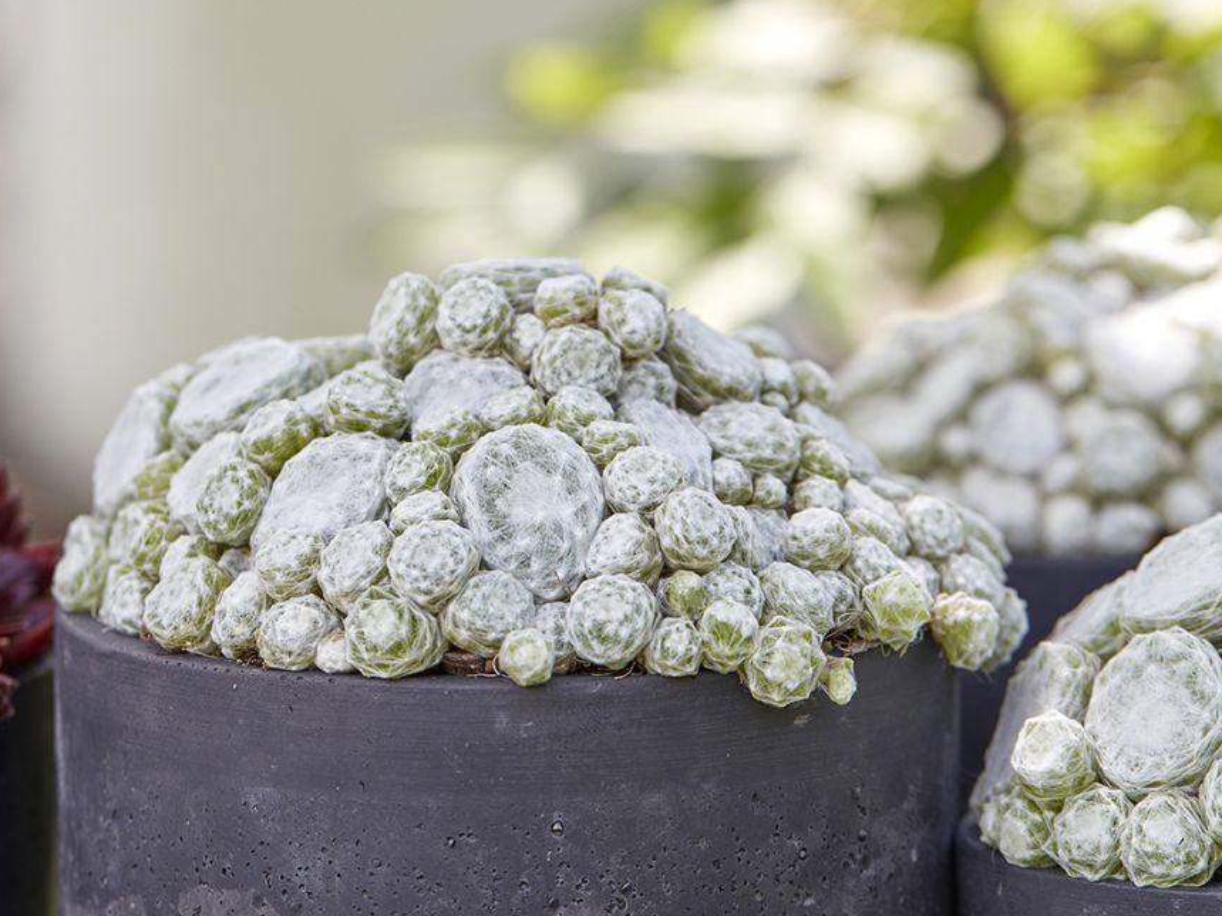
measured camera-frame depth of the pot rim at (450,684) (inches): 16.3
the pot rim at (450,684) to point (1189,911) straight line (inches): 4.2
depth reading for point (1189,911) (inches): 16.4
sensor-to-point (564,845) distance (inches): 16.4
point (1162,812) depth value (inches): 16.5
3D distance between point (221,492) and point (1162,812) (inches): 5.5
